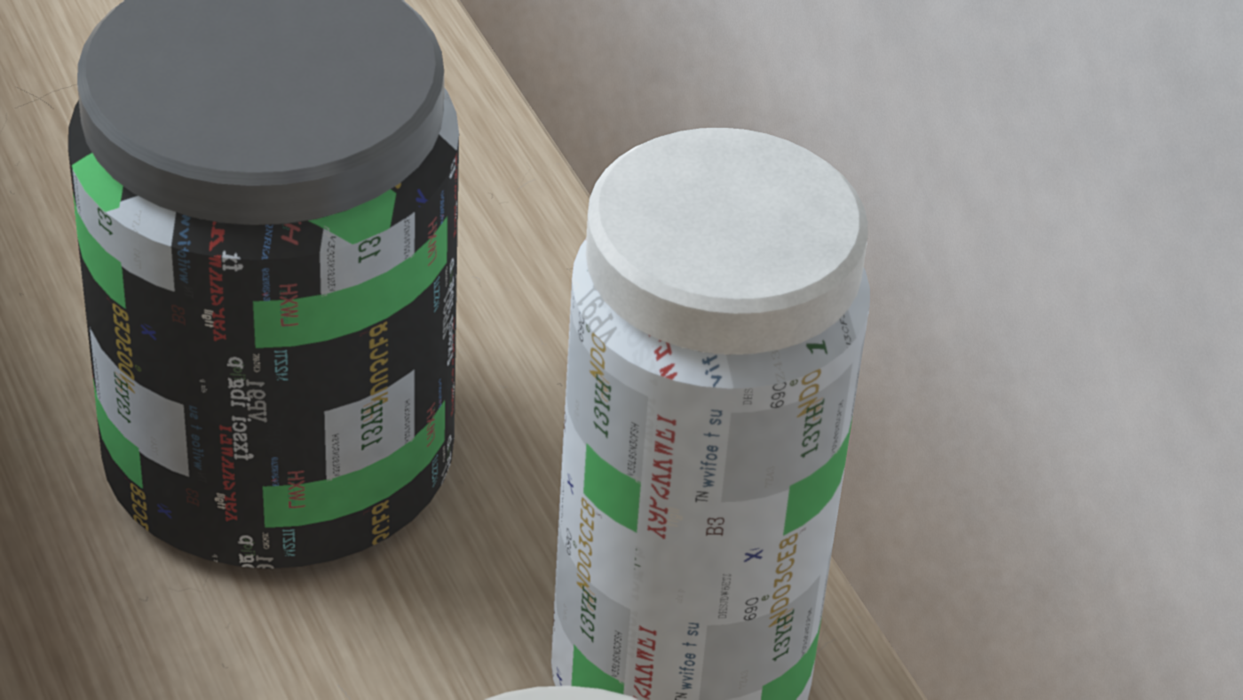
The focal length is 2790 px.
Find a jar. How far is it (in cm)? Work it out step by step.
Location: (268, 270)
Edge pixels: (83, 284), (456, 284)
Span in the image = 456 - 83 = 373 px
Real span ≈ 8.6 cm
Depth = focal length × real span / span in the image = 2790 × 8.6 / 373 = 64.3 cm
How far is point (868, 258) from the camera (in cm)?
106.0
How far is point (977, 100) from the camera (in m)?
0.948
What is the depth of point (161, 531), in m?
0.676
